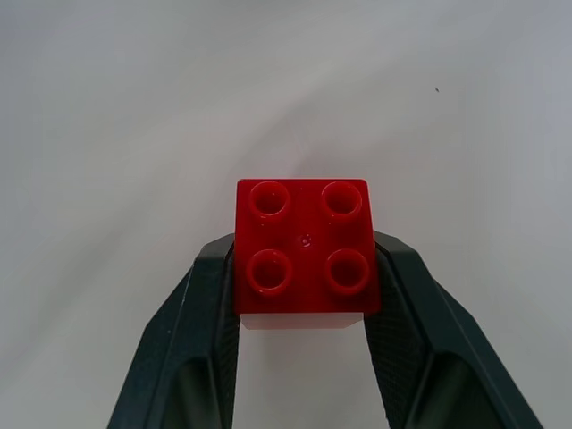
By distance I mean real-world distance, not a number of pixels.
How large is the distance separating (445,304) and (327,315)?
0.03 metres

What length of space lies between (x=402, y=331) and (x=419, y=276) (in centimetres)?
1.1

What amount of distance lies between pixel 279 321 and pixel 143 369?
0.125 ft

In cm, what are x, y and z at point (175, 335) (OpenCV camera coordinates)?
(-1.8, 2.1, 6.1)

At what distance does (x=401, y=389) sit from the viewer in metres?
0.07

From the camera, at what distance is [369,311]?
0.07 m

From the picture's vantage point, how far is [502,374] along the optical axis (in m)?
0.06

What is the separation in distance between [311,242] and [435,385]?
0.04 metres

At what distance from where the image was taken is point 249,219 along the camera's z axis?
3.19 inches

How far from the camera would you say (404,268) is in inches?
2.80

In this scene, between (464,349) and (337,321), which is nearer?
(464,349)

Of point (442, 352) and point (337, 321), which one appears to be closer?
point (442, 352)

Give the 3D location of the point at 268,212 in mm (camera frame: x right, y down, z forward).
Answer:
(-3, 0, 83)

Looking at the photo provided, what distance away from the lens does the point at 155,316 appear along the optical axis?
0.06 m

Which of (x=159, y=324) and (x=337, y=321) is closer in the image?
(x=159, y=324)

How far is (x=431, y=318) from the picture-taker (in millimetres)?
62

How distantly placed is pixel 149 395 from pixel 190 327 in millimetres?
12

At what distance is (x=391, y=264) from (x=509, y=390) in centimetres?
2.9

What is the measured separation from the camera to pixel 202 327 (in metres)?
0.06

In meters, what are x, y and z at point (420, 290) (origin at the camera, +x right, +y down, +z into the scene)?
(0.026, 0.014, 0.066)

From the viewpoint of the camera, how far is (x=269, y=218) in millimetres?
79
